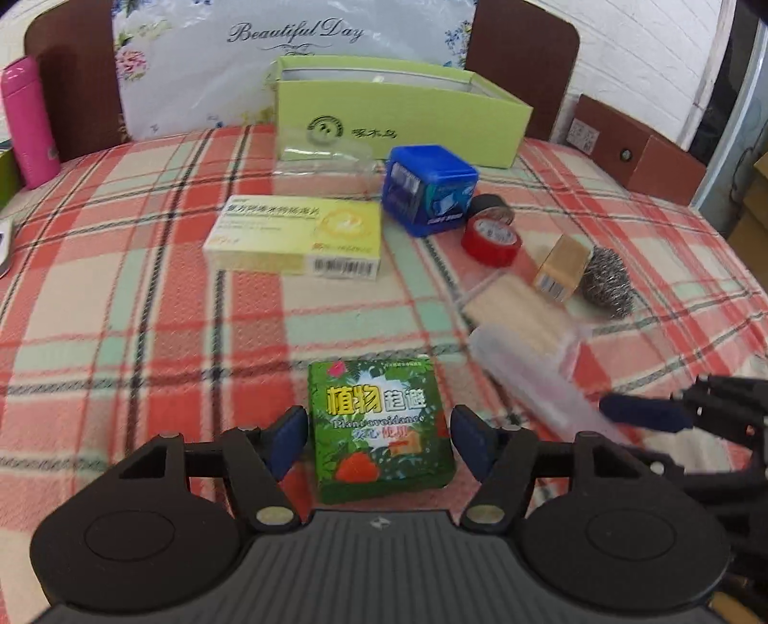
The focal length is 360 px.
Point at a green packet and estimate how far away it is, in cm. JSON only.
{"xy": [379, 432], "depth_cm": 13.2}
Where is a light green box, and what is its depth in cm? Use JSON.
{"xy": [377, 102], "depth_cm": 29.5}
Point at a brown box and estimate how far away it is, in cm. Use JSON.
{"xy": [643, 161], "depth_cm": 40.8}
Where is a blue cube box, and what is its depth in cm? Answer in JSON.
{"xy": [427, 189], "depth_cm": 23.7}
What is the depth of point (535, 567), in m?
0.04
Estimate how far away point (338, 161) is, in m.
0.33
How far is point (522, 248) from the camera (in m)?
0.29
